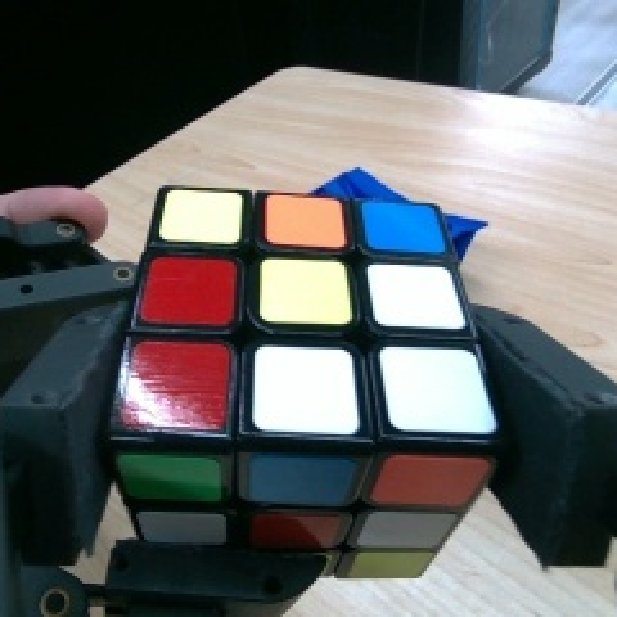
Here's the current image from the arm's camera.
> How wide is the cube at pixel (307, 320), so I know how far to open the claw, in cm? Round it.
5
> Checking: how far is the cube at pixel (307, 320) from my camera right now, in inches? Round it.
3
